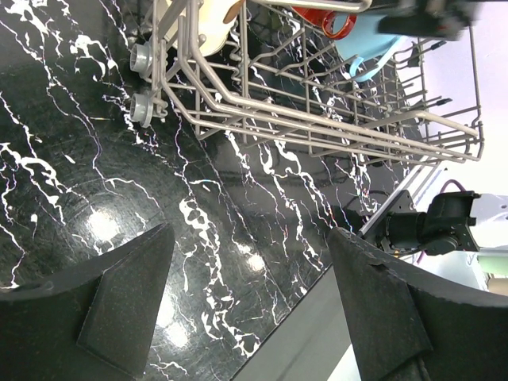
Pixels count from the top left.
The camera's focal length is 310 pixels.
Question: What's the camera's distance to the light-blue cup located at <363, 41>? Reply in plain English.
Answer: That's 45 centimeters.

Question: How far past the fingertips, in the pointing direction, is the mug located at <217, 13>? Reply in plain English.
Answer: About 21 centimeters along the axis.

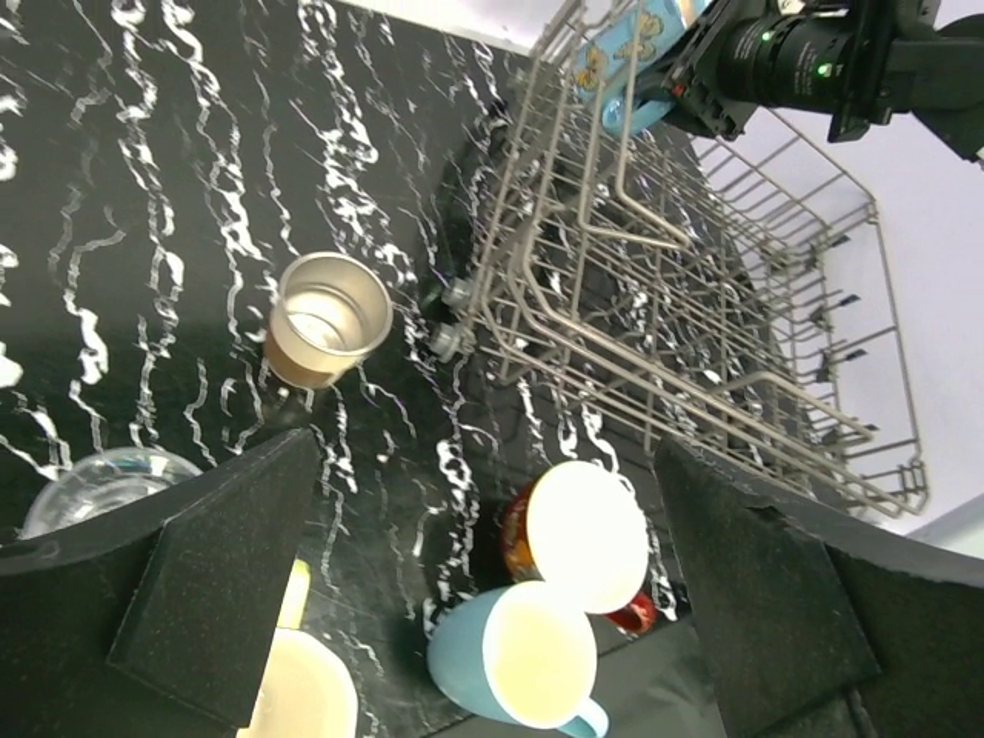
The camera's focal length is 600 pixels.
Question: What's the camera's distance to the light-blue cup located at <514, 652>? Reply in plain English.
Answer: That's 38 centimeters.

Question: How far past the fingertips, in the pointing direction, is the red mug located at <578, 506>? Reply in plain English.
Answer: About 14 centimeters along the axis.

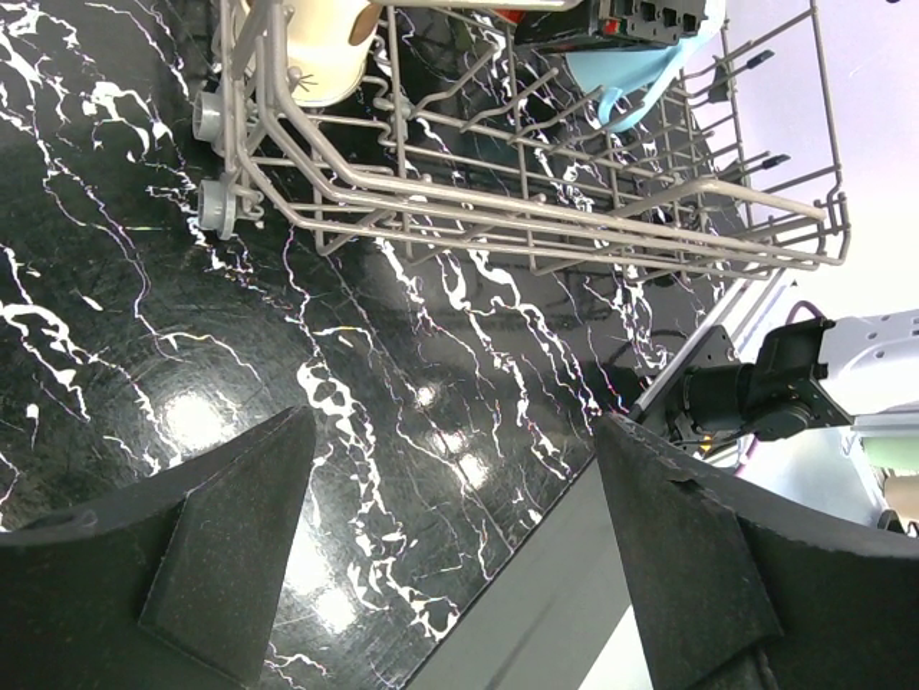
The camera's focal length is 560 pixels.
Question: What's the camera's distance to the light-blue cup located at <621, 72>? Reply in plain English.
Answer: That's 46 centimeters.

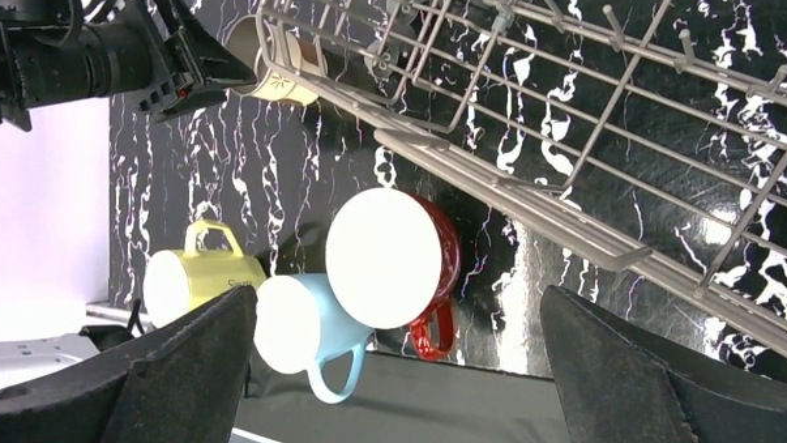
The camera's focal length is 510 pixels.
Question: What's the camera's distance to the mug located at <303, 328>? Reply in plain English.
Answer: That's 43 centimeters.

